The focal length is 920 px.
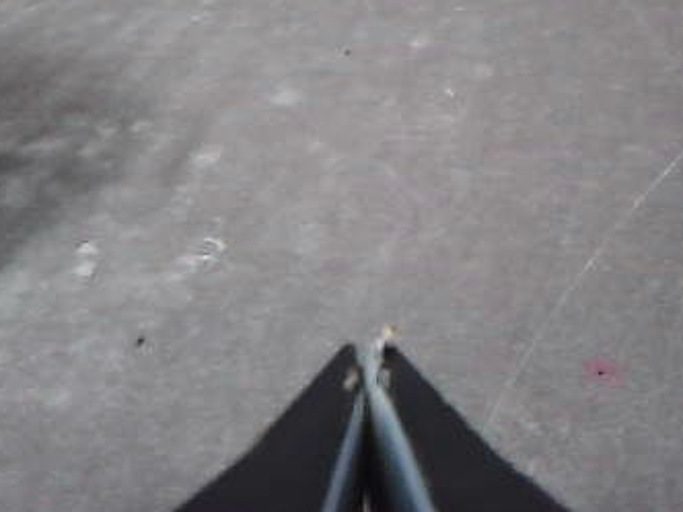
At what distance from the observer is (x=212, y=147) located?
17.43 inches

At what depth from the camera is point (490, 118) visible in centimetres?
43.1

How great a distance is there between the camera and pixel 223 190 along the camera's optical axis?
0.41 metres

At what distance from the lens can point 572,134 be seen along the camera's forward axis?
0.41 meters

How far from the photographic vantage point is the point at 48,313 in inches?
13.95

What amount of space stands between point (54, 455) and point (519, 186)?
0.20m

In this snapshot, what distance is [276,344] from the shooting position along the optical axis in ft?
1.06

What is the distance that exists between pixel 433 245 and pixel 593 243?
0.197 ft

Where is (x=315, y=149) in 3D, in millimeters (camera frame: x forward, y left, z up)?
(429, 12, 50)

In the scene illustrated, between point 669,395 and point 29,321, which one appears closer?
point 669,395

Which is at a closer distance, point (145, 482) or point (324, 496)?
point (324, 496)

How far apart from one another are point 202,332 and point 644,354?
15.1 cm

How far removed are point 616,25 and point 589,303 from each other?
233mm

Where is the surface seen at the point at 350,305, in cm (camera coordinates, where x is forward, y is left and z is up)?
(33.5, -0.3, -1.8)

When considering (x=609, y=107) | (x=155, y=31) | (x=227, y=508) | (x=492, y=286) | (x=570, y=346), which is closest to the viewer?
(x=227, y=508)

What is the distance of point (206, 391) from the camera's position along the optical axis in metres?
0.31

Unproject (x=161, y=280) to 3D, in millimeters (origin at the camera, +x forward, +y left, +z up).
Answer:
(362, 70, -9)

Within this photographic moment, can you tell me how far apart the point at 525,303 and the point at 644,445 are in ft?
0.23

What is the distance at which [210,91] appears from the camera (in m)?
0.49

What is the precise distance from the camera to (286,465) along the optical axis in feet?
0.31

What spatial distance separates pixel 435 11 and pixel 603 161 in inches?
7.57

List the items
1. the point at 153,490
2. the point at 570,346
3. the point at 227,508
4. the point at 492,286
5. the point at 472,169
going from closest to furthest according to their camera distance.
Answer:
the point at 227,508 → the point at 153,490 → the point at 570,346 → the point at 492,286 → the point at 472,169

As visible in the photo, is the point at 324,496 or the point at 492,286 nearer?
the point at 324,496
